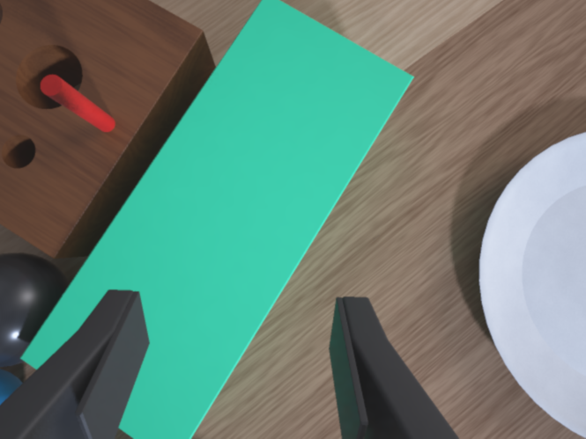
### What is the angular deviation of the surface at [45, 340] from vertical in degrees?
90

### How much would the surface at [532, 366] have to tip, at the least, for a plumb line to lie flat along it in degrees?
70

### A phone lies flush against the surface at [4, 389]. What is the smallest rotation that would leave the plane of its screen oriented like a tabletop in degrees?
89

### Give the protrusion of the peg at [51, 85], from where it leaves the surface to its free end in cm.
5.4

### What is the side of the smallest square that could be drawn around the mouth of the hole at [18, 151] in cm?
2.0

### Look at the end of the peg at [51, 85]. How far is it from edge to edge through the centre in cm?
1.0

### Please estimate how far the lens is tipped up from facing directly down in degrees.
4

